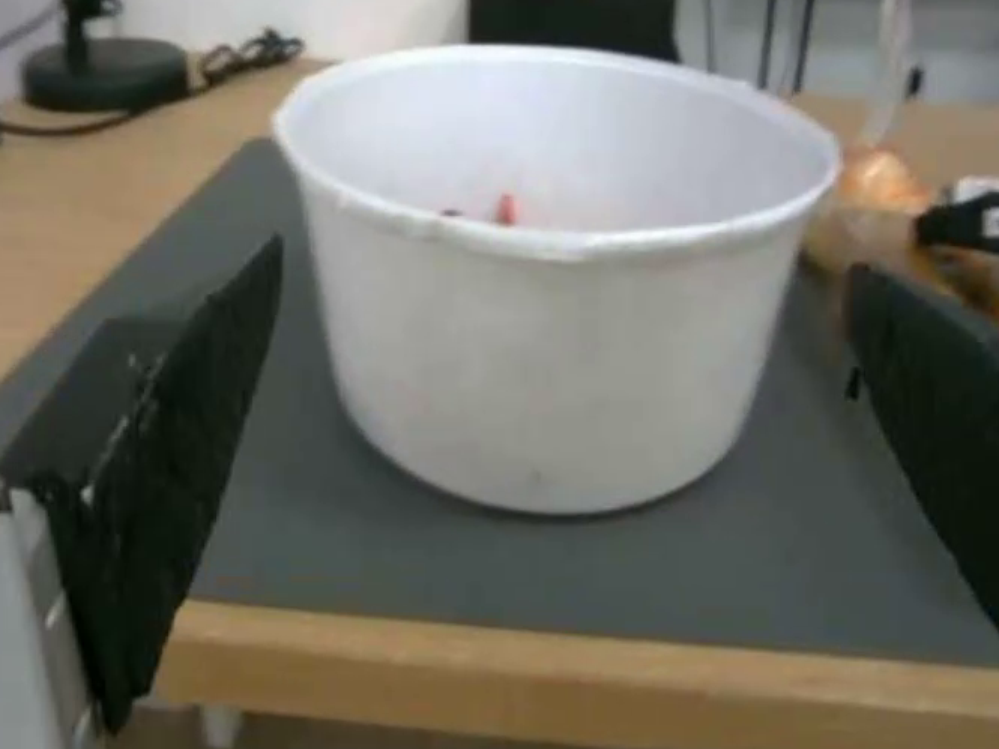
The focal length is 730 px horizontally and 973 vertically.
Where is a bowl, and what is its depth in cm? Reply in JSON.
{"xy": [558, 284], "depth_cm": 21.7}
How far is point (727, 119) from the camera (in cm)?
35.5
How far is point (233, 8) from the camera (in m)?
0.85
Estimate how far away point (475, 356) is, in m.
0.23
